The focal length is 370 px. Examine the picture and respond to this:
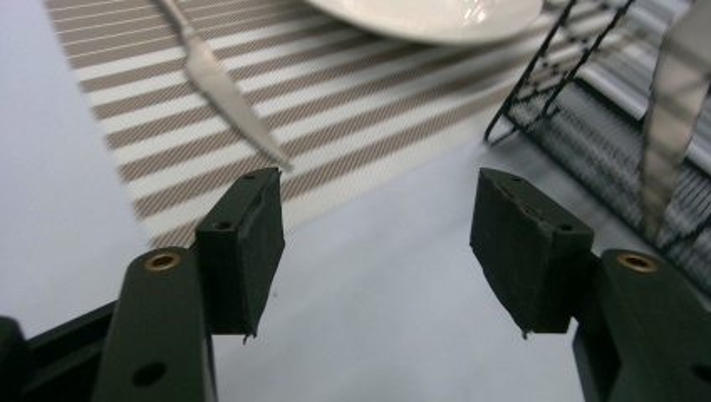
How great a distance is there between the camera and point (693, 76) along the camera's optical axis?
147 mm

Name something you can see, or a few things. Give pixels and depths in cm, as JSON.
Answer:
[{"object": "knife", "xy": [220, 81], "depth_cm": 21.8}]

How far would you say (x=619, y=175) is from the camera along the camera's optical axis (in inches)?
8.74

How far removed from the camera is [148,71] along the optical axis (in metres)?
0.215

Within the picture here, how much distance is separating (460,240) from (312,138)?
0.318 ft

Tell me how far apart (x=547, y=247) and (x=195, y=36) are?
0.247 metres

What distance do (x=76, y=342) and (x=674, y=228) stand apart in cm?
27.3

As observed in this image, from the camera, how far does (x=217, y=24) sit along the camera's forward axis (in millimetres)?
249

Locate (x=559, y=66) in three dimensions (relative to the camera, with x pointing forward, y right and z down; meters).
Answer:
(0.274, 0.155, -0.103)

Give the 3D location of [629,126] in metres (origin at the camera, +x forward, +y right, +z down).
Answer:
(0.249, 0.189, -0.052)

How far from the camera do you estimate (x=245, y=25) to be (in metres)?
0.253

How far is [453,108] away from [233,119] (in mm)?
137

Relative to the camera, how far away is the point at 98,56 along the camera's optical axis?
8.49 inches

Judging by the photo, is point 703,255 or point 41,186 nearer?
point 41,186

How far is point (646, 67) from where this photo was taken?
300 mm

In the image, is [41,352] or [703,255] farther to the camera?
[703,255]

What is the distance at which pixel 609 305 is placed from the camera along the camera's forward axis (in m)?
0.065

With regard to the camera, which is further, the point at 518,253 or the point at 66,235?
the point at 66,235
